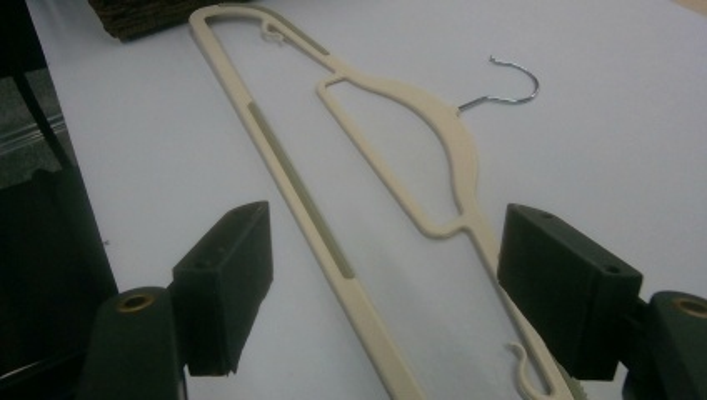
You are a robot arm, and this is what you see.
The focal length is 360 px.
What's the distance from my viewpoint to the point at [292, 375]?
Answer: 165 mm.
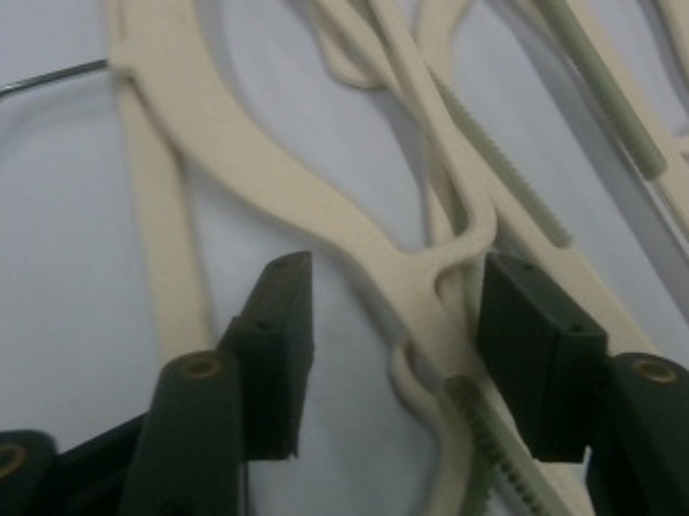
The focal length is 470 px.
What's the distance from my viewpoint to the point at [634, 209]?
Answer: 116 mm.
